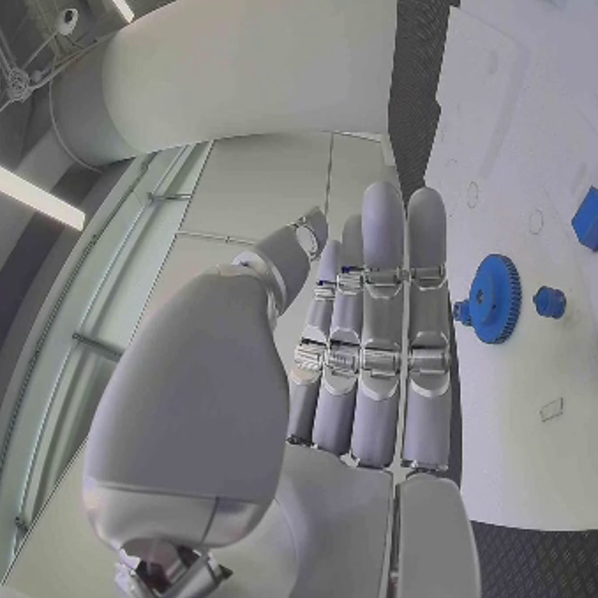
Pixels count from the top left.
As far as I can tell, the spot at pixel column 383, row 115 is 107.7 cm from the camera.
The camera sees the spot at pixel column 201, row 228 at a depth of 135.0 cm.
Measured from the camera, the farther of the spot at pixel column 334, row 97 and the spot at pixel column 180, row 270 is the spot at pixel column 180, row 270.
